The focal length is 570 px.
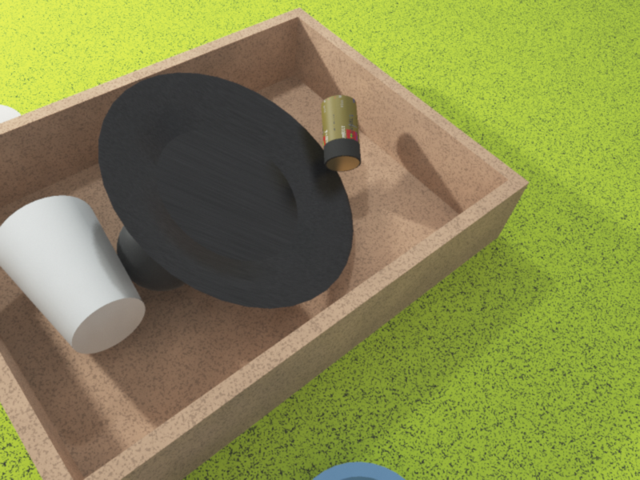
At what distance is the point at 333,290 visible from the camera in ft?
1.562

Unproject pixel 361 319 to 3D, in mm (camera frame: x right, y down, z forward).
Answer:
(30, 57, 411)

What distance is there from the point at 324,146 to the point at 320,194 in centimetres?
4.3

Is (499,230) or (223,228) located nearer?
(223,228)

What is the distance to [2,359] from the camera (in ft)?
1.122

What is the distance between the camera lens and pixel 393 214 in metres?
0.532

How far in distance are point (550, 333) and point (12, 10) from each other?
26.73 inches

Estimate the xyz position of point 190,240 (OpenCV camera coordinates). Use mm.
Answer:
(-95, 0, 417)

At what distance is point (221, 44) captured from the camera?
21.41 inches

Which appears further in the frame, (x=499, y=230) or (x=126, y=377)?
(x=499, y=230)

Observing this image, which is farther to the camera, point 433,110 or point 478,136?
point 478,136

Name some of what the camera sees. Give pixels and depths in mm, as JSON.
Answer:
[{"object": "cup", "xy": [70, 272], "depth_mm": 381}, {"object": "plate", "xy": [225, 190], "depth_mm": 462}, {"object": "battery", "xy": [341, 134], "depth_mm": 504}]

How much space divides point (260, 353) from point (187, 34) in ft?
1.376

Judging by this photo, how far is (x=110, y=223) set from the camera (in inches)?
19.55

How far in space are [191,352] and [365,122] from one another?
0.291 metres

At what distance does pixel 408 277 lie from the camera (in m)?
0.419

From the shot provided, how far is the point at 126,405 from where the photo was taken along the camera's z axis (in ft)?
1.326

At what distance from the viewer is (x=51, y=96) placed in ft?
1.933
